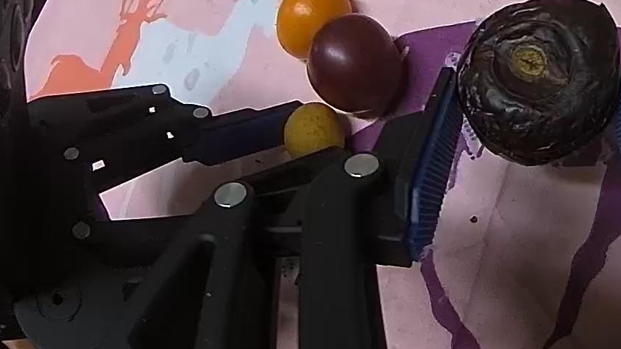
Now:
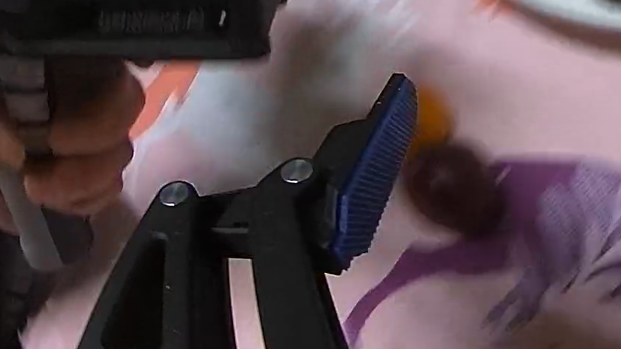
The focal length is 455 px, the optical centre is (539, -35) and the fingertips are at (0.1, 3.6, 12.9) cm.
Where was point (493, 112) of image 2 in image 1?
out of view
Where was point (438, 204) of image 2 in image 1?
[341, 88]
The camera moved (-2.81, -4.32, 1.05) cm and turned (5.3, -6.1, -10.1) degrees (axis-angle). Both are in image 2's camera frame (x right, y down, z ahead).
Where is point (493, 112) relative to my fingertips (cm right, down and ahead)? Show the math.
In image 1: out of view, so can't triangulate
Depth by eye ≈ 19.8 cm
Right of the camera ≈ -2.1 cm
Down from the camera ≈ 6.6 cm
From the fingertips = (right, down, depth) - fingertips = (-2.1, 6.6, 19.8) - (0.1, 3.6, 12.9) = (-2.2, 3.0, 6.9) cm
Between the fingers? no
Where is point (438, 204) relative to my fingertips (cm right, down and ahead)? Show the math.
In image 1: (341, 88)
Lens distortion: too large to triangulate
Depth by eye ≈ 14.3 cm
Right of the camera ≈ -3.6 cm
Down from the camera ≈ 8.5 cm
From the fingertips = (right, down, depth) - fingertips = (-3.6, 8.5, 14.3) - (0.1, 3.6, 12.9) = (-3.7, 4.9, 1.4) cm
Between the fingers? no
